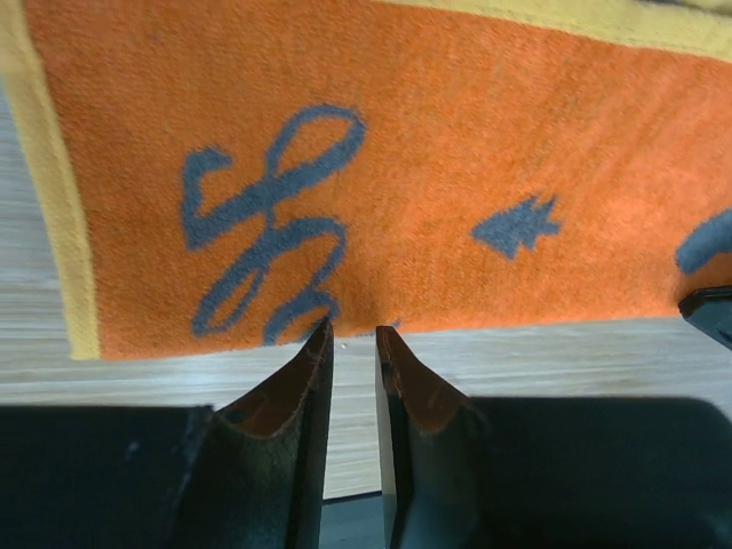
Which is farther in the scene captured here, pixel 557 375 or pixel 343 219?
pixel 557 375

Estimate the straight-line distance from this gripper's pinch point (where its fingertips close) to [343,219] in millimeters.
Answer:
38

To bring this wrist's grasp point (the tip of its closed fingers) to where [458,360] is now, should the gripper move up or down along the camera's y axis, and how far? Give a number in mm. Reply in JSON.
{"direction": "down", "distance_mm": 23}

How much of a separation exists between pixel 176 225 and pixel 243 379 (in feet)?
0.290

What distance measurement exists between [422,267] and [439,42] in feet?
0.235

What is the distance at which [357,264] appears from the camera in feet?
0.485

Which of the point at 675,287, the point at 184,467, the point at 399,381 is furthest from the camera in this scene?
the point at 675,287

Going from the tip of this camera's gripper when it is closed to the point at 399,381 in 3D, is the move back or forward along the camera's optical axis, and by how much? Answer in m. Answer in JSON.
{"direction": "back", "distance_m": 0.055}

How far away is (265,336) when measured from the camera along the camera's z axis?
148 millimetres

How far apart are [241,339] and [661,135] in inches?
6.14

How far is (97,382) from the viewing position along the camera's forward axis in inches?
6.40

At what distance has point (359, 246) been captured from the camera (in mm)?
144

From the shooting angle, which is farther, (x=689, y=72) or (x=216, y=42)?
(x=689, y=72)

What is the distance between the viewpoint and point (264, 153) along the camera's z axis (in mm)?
115

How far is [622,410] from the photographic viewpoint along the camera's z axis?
34mm

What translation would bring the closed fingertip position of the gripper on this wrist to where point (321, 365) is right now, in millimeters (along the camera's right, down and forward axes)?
(-7, 3, -44)

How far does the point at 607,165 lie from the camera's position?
15.3cm

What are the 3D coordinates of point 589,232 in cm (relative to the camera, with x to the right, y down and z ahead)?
(8.6, -1.7, 17.2)

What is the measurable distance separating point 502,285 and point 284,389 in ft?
0.365

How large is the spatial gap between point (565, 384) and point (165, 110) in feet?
0.879

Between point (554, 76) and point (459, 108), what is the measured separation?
0.093 ft

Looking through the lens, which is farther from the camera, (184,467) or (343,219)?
(343,219)

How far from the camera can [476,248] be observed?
0.160 meters

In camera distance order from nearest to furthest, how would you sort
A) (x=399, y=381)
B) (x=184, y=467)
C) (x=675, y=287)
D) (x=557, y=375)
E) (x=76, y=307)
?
(x=184, y=467) < (x=399, y=381) < (x=76, y=307) < (x=675, y=287) < (x=557, y=375)

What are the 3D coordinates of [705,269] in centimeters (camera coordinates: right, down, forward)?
(15.8, -0.4, 20.8)

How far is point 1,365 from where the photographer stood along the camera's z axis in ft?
0.475

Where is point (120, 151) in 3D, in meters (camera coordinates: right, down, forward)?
(-0.056, -0.029, 0.101)
